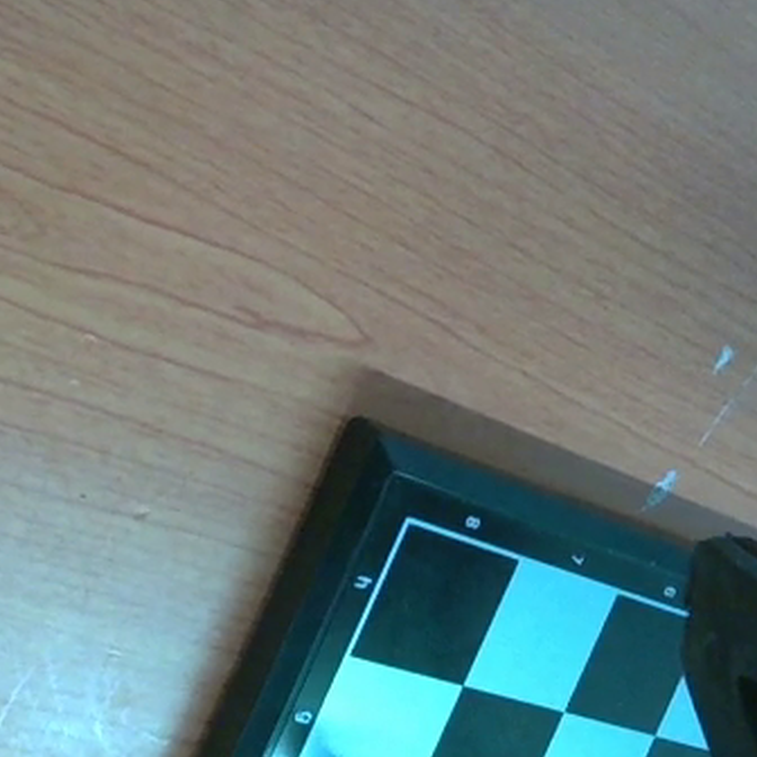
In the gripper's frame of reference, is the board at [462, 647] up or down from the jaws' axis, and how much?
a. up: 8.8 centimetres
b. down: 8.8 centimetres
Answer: b
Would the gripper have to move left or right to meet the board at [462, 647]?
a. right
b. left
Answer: a
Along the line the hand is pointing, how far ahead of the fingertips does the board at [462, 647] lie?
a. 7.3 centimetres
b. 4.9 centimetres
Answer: a
